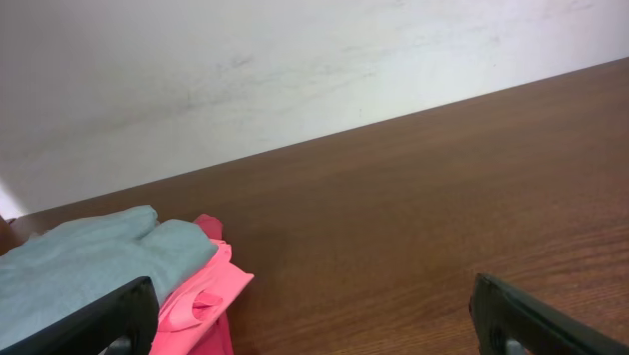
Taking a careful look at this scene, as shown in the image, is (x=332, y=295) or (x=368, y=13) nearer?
(x=332, y=295)

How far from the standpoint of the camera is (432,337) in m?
0.25

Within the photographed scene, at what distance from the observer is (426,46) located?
571 millimetres

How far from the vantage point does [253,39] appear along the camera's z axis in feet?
1.76

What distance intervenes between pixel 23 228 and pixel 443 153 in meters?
0.73

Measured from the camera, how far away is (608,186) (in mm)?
339

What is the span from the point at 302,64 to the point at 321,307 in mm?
415

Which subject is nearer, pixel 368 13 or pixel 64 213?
pixel 368 13

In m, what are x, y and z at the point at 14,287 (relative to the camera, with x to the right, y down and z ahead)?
(-0.213, 0.078, 0.229)

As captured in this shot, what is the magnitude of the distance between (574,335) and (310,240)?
32.1cm

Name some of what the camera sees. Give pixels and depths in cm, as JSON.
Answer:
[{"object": "grey garment", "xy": [87, 261], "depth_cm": 23.6}]

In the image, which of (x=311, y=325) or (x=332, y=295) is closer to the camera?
(x=311, y=325)

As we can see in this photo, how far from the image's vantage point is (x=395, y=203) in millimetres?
397

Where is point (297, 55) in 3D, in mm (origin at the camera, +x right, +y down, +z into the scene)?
(-30, -209, 555)

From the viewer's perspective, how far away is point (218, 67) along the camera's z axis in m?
0.55

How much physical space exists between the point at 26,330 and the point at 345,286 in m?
0.23

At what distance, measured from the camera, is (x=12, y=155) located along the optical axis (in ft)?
1.91

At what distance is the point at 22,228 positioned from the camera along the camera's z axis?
582 mm
